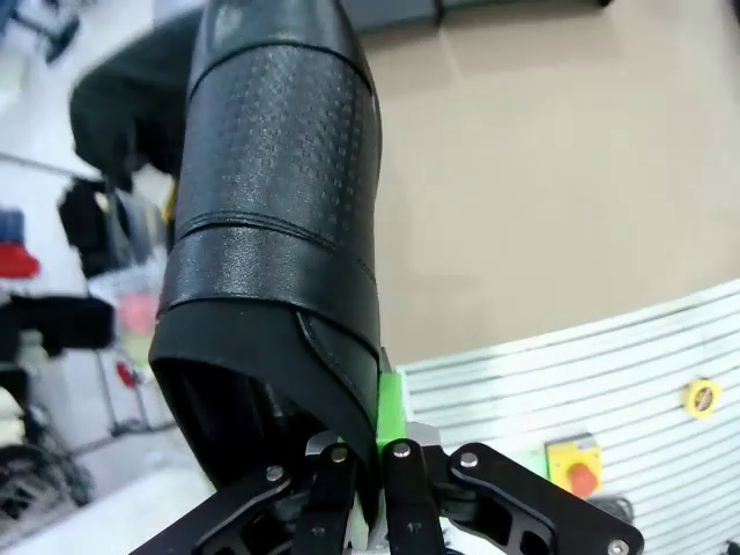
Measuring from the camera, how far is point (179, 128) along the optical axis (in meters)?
0.864

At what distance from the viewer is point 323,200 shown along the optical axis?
0.396 feet

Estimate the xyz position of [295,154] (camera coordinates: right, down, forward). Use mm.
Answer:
(-23, -39, 120)

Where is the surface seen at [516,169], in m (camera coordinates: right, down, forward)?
(0.159, -0.126, 0.429)

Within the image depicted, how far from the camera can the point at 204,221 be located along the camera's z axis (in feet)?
0.369

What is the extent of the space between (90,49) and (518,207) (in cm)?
247.0

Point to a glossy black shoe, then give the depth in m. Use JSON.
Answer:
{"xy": [278, 221], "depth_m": 0.113}

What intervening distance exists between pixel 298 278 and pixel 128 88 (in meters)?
0.944

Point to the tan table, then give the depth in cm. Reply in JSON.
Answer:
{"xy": [556, 174], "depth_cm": 42.0}

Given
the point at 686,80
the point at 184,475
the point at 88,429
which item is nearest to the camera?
the point at 686,80

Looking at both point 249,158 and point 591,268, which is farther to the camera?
point 591,268

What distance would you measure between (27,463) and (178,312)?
291.8 cm

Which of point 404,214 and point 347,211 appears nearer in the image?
point 347,211

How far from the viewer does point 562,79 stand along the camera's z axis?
16.32 inches

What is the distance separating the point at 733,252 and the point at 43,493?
316.6 centimetres

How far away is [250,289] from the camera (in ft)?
0.340

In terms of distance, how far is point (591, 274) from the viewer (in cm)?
41.4

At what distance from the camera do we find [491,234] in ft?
1.429

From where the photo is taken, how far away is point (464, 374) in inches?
22.92
